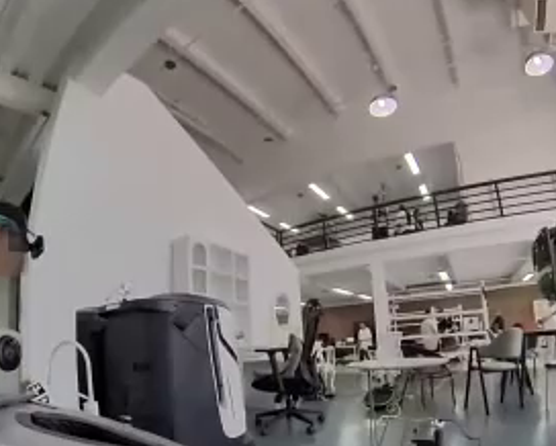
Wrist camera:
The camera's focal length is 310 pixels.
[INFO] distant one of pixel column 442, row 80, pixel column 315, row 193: pixel column 315, row 193
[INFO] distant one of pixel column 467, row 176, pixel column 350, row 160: pixel column 350, row 160
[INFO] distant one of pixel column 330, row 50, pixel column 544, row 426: pixel column 330, row 50
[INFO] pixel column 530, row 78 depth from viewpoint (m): 5.43
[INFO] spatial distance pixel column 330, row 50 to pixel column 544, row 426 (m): 6.65
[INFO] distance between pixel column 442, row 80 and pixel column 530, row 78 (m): 1.87
